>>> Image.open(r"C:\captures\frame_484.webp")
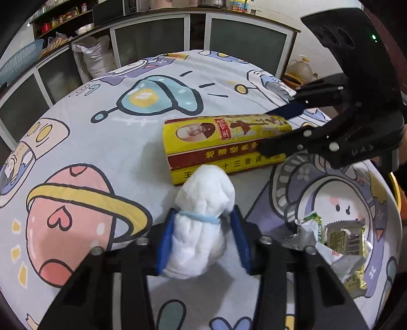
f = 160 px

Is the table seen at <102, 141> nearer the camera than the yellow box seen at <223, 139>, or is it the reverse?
I'd say the yellow box.

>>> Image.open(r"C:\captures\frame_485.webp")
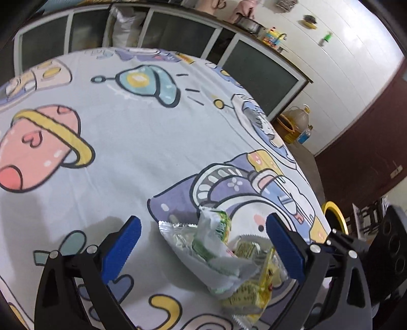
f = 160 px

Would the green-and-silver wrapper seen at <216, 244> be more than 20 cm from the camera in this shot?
No

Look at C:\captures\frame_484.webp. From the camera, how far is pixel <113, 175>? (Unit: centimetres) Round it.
Looks like 14 cm.

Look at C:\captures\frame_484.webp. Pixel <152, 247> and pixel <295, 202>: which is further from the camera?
Pixel <295, 202> is the farther one.

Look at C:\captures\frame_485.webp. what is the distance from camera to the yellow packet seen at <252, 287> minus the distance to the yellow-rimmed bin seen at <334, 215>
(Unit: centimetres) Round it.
Estimated -34 cm.

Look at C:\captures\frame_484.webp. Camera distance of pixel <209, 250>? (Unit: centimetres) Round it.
9 cm.

